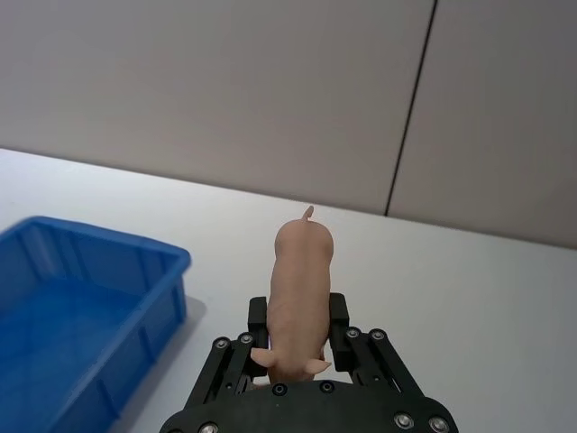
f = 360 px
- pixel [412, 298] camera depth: 381 millimetres.
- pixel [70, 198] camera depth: 504 millimetres.
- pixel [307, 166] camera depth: 514 millimetres.
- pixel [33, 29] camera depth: 499 millimetres.
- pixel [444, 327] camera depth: 349 millimetres.
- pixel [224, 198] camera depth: 528 millimetres.
